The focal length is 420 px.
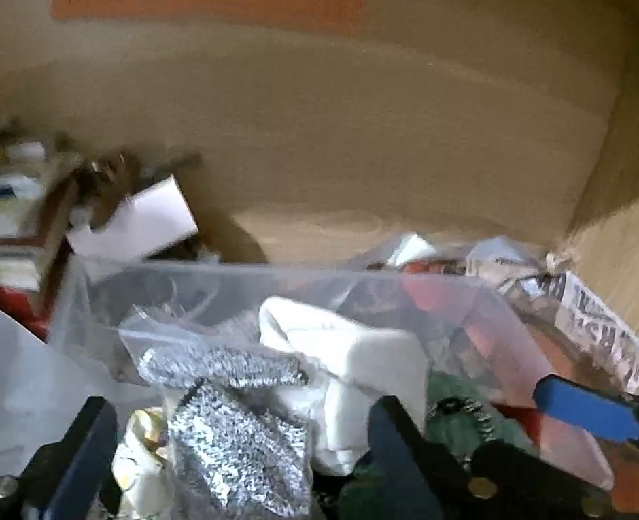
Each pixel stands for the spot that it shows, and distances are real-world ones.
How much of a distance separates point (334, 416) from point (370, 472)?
0.137ft

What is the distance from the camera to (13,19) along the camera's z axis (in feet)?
0.582

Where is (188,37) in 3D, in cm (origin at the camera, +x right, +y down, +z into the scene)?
(-7.6, -14.4, 23.0)

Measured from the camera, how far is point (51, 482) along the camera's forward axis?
0.062 metres

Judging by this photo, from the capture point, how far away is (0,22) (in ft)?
0.569

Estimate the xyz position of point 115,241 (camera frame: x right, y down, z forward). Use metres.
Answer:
(-0.112, -0.012, 0.212)

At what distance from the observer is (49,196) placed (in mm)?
182

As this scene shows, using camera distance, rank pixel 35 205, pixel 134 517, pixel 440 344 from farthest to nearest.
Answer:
1. pixel 440 344
2. pixel 35 205
3. pixel 134 517

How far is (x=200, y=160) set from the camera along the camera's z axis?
0.921 feet

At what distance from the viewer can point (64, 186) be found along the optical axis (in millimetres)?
199

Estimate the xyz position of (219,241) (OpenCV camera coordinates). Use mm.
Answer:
(-78, -15, 321)

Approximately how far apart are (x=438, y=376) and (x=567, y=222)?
35.0cm

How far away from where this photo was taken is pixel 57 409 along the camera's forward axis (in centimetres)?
12.3

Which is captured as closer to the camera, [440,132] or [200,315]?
[200,315]

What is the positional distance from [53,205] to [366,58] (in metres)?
0.226

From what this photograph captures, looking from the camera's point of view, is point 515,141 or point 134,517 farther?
point 515,141

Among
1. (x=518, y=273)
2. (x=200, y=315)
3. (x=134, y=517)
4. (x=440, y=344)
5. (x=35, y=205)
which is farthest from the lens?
(x=518, y=273)

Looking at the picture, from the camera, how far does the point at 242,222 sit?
321 millimetres

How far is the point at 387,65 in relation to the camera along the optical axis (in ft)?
0.923

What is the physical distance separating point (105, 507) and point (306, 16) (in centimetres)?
29.8

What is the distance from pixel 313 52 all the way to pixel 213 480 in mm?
259

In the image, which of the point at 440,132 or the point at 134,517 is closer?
the point at 134,517

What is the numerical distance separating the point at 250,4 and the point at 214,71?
52 mm
